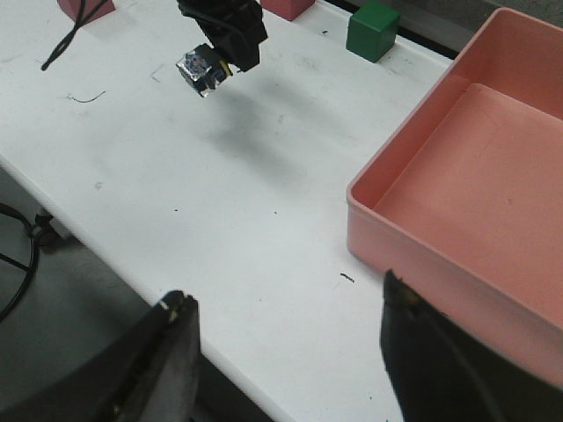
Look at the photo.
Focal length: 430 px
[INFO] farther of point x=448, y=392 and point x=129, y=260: Point x=129, y=260.
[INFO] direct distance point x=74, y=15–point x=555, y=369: 27.5 inches.
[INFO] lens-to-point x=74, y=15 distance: 24.3 inches.
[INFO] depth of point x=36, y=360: 44.1 inches.
